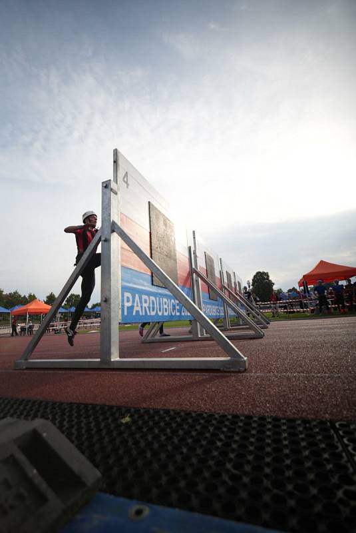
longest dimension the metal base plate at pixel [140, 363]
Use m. 2.01m.
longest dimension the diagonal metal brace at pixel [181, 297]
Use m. 1.74m.
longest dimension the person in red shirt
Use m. 1.76m.
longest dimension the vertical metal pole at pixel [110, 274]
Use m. 1.72m.
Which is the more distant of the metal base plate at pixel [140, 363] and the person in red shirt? The person in red shirt.
